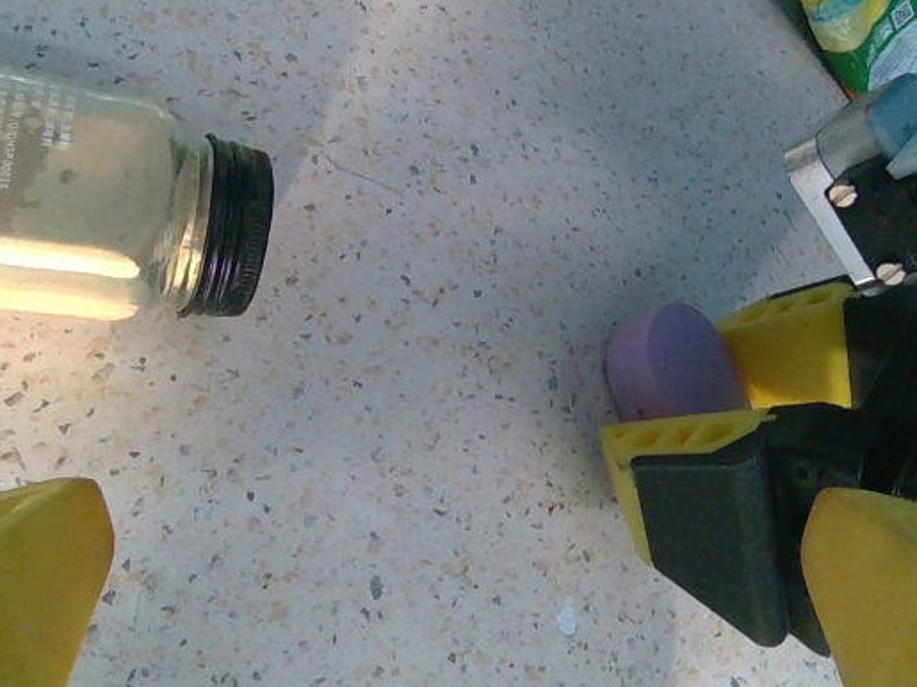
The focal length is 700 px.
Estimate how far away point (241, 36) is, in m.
0.21
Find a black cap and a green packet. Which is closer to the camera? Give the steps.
Black cap: pixel (241, 207), depth ≈ 15.0 cm
Green packet: pixel (882, 4), depth ≈ 37.5 cm
Depths: 15.0 < 37.5
Closer to the camera: black cap
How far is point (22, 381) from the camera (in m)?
0.16
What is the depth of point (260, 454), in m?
0.18
